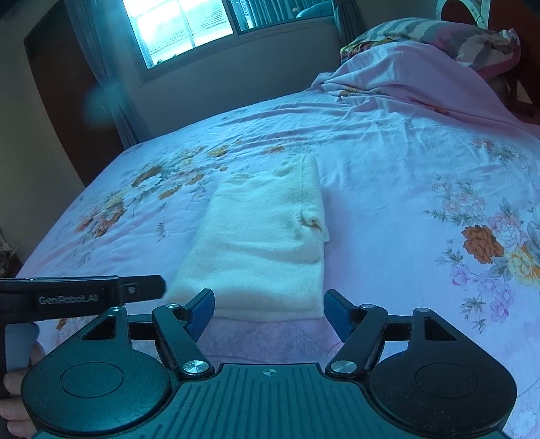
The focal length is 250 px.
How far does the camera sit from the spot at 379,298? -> 9.1 inches
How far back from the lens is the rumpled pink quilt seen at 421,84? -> 20.3 inches
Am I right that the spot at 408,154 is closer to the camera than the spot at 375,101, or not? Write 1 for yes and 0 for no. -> 1
